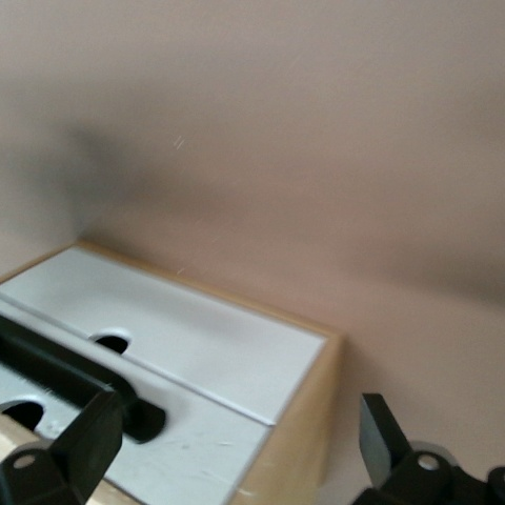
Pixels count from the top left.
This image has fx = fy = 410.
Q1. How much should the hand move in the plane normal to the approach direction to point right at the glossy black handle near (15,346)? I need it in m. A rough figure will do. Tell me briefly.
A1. It's 0.19 metres left and 0.03 metres down.

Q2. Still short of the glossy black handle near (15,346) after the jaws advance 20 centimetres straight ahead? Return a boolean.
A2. False

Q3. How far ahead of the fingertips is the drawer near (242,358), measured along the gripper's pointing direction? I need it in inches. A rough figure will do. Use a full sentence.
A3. Ignoring sideways offset, the drawer near (242,358) is ahead of the fingertips along the gripper's pointing direction by 6 inches.

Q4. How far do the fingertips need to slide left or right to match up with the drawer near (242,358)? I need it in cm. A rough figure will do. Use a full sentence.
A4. The lateral move that lines the hand up with the drawer near (242,358) is 1 centimetre left.

